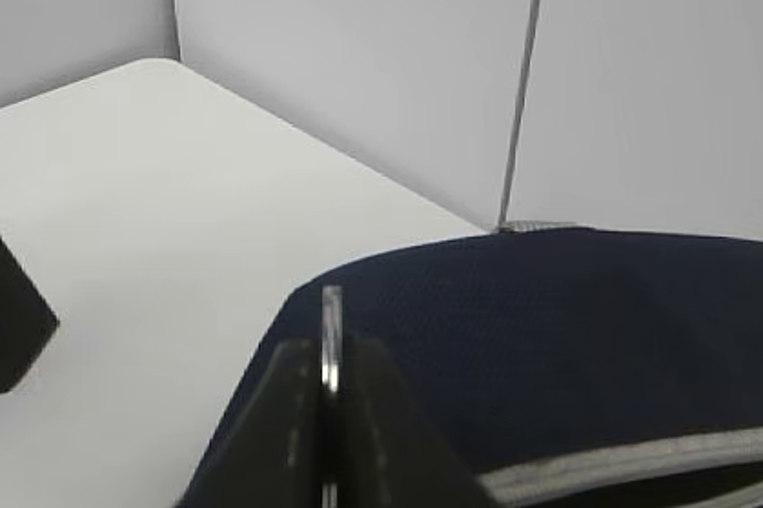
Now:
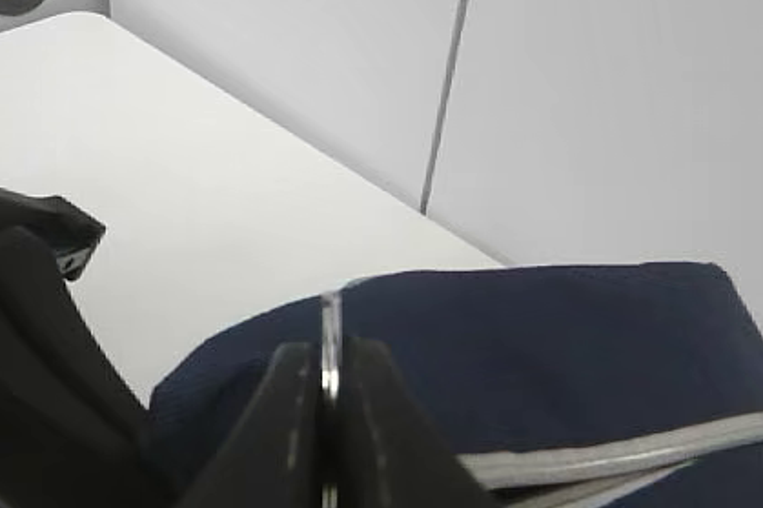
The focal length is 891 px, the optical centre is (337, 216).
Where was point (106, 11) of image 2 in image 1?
[176, 57]
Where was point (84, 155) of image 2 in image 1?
[158, 192]
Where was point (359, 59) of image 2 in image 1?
[427, 82]
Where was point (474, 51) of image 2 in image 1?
[545, 64]
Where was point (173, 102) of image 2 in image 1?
[243, 138]
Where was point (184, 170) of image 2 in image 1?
[256, 202]
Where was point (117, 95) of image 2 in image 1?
[188, 134]
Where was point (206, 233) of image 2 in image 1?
[281, 262]
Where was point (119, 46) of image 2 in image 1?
[188, 88]
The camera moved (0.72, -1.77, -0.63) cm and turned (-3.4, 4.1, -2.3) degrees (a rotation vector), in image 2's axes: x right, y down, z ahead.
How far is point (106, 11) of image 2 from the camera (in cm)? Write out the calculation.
Match in image 1: (176, 57)
Lens distortion: small
With the camera's turn undone = (176, 57) rotated by (3.4, -4.1, 2.3) degrees = (114, -9)
Disparity in y = -9 - 11 = -20 px
Pixels from centre = -9 - 216 = -225 px
Depth = (focal length · move down - pixels from centre · move ahead) / disparity = (891 · (-1.77) - (-225) · (-0.63)) / (-20) = (-1577.07 - 141.75) / (-20) = -1718.82 / (-20) = 85.9 cm
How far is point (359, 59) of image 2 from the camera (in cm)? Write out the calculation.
Match in image 1: (427, 82)
Lens distortion: small
With the camera's turn undone = (427, 82) rotated by (3.4, -4.1, 2.3) degrees = (370, 31)
Disparity in y = 31 - 59 = -28 px
Pixels from centre = 31 - 216 = -185 px
Depth = (focal length · move down - pixels from centre · move ahead) / disparity = (891 · (-1.77) - (-185) · (-0.63)) / (-28) = (-1577.07 - 116.55) / (-28) = -1693.62 / (-28) = 60.5 cm
